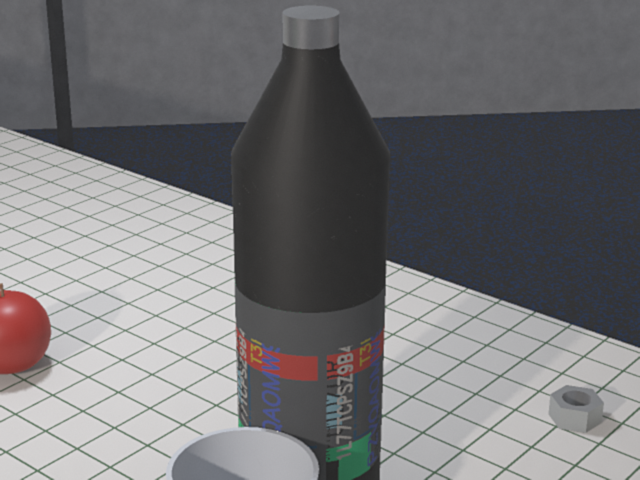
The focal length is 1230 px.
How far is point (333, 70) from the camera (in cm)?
64.8
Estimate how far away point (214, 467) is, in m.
0.706
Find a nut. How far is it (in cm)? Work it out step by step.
Position in the image: (576, 408)
Opposite edges: (549, 404), (602, 413)
Size in the image = sqrt((602 - 549)**2 + (413 - 404)**2) = 54 px
Actual size ~ 3.6 cm
Depth = focal length * actual size / size in the image = 1230 * 3.6 / 54 = 82.0 cm
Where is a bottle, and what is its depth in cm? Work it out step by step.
Position in the image: (312, 255)
Opposite edges: (310, 6), (310, 449)
Size in the image = 449 - 6 = 443 px
Actual size ~ 25.1 cm
Depth = focal length * actual size / size in the image = 1230 * 25.1 / 443 = 69.7 cm
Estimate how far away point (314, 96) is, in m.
0.643
